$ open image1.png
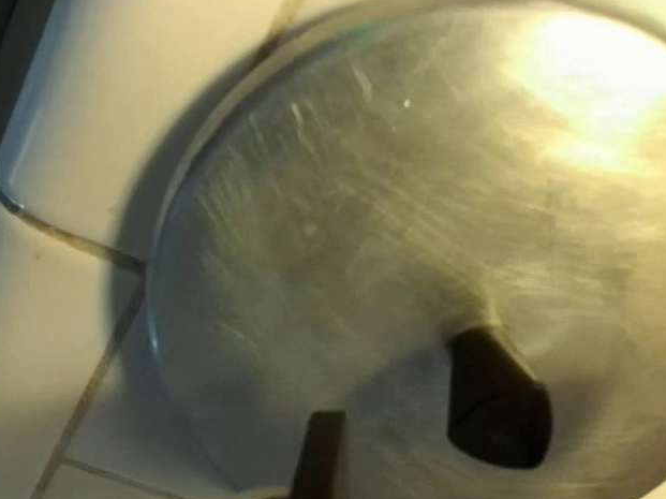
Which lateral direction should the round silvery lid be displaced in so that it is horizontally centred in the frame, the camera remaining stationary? left
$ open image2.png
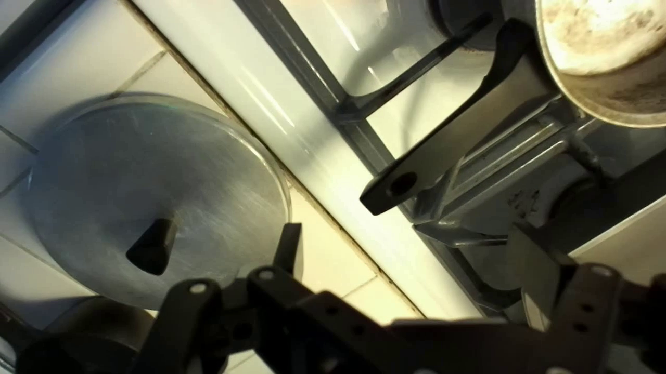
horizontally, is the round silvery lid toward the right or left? left
